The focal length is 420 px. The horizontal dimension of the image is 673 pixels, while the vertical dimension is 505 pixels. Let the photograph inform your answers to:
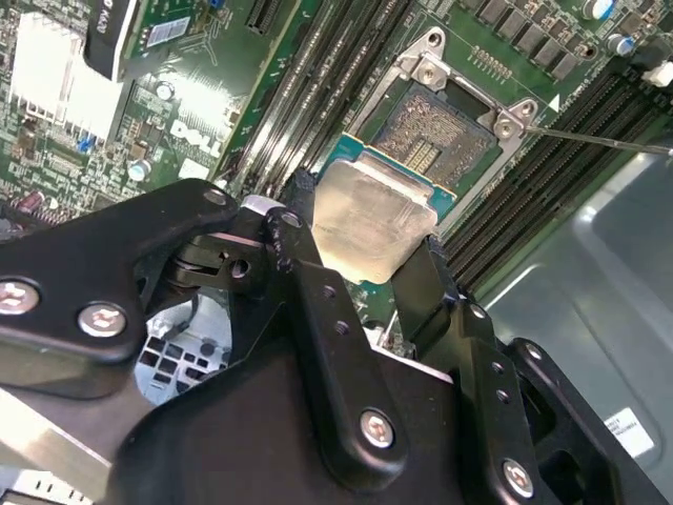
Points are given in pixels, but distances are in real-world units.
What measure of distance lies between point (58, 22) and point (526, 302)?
26.2 cm

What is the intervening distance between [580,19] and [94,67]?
0.189 metres

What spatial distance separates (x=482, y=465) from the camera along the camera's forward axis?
0.219ft

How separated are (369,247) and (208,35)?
0.390ft

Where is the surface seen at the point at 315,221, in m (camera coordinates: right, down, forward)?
(-0.006, -0.010, 0.145)

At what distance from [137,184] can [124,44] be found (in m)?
0.114

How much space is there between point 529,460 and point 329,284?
4.9cm

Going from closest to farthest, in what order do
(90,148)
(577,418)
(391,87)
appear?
(577,418) < (391,87) < (90,148)

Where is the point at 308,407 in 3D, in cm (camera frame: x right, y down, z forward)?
(-0.4, 2.5, 6.7)

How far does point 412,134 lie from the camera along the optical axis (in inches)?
7.90

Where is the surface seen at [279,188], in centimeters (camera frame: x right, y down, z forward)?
(-2.9, -3.2, 21.9)

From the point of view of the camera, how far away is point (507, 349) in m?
0.113

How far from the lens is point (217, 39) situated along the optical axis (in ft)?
0.595

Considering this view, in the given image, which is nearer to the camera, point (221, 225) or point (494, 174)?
point (221, 225)

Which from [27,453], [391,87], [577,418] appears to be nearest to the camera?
[27,453]

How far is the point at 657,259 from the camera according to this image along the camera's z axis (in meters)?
0.179

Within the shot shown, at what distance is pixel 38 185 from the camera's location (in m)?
0.223

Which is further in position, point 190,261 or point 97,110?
point 97,110

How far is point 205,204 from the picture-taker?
10.0 cm

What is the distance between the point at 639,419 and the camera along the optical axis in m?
0.154

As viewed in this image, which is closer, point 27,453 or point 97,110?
point 27,453

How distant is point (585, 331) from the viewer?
191 millimetres

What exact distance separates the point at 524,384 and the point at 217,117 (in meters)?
0.173
